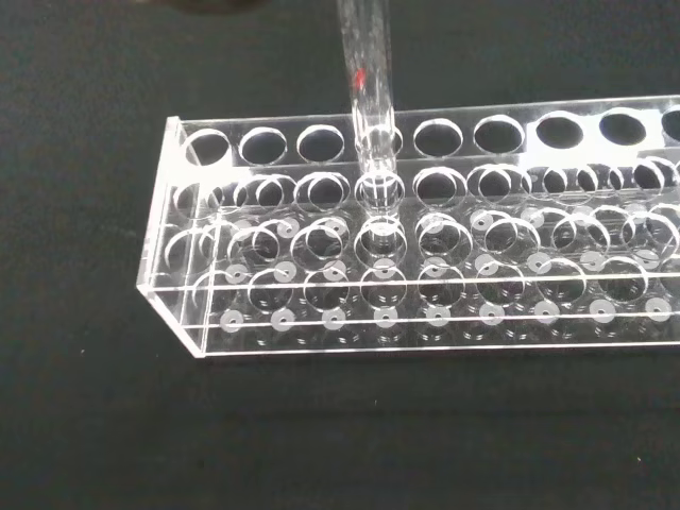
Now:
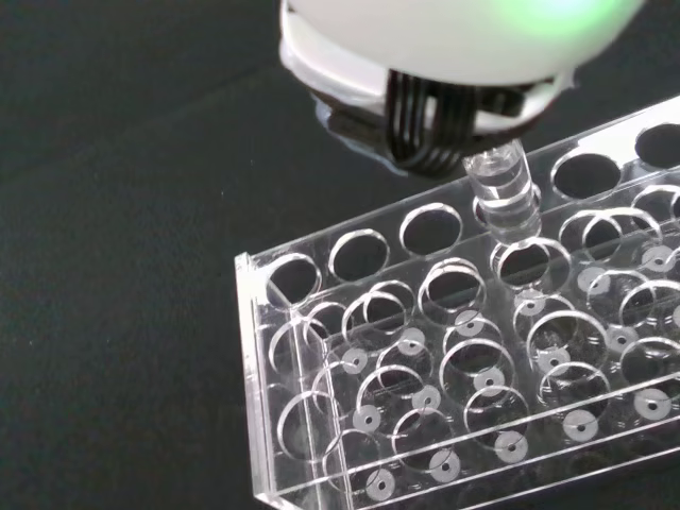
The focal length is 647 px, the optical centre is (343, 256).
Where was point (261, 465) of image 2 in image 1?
[147, 266]
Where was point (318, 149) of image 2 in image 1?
[267, 54]
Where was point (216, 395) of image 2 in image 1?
[123, 226]
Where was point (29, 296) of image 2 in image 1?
out of view
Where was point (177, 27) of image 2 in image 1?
out of view
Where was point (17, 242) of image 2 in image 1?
out of view
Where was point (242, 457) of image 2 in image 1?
[132, 277]
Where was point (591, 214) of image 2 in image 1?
[431, 167]
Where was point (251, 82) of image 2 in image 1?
out of view
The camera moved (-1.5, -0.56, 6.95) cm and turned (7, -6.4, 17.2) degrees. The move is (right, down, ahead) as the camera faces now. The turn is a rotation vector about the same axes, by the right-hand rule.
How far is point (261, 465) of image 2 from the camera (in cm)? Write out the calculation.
Match in image 1: (147, 266)
Lens distortion: small
Without the rotation = (147, 266) rotated by (-7, 6.4, -17.2) degrees = (244, 390)
Disparity in y = 390 − 465 = -75 px
Pixels from centre = 390 − 256 = 134 px
Depth = (focal length × move down − pixels from centre × move ahead) ÷ disparity = (647 × (-0.56) − 134 × 6.95) ÷ (-75) = (-362.32 − 931.3) ÷ (-75) = -1293.62 ÷ (-75) = 17.2 cm
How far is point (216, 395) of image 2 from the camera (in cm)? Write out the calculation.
Match in image 1: (123, 226)
Lens distortion: small
Without the rotation = (123, 226) rotated by (-7, 6.4, -17.2) degrees = (211, 358)
Disparity in y = 358 − 395 = -37 px
Pixels from centre = 358 − 256 = 102 px
Depth = (focal length × move down − pixels from centre × move ahead) ÷ disparity = (647 × (-0.56) − 102 × 6.95) ÷ (-37) = (-362.32 − 708.9) ÷ (-37) = -1071.22 ÷ (-37) = 29.0 cm
